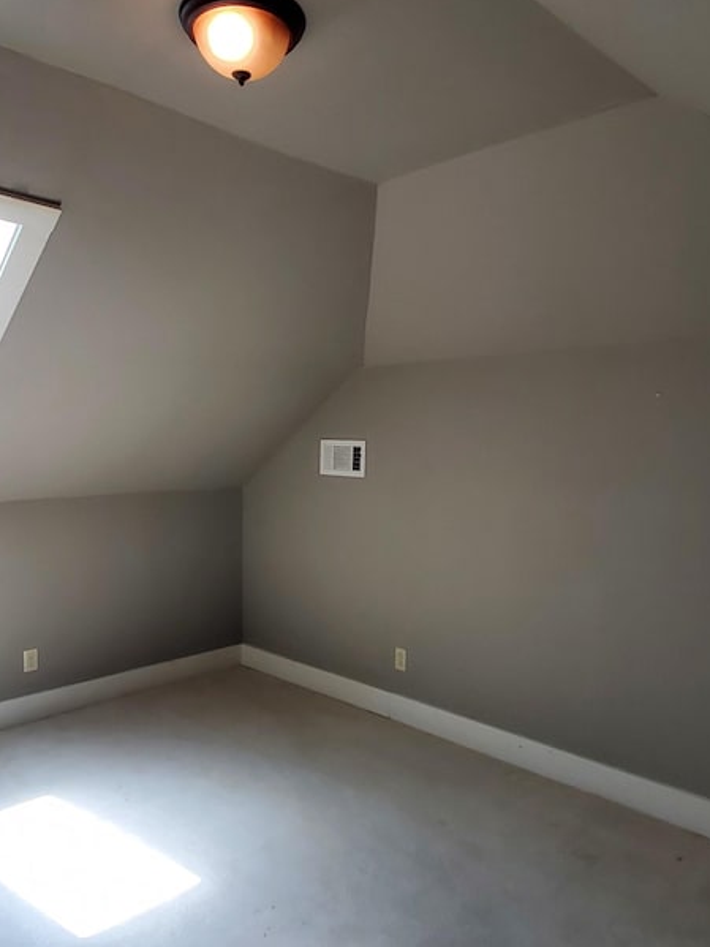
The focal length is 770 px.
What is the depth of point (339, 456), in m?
3.886
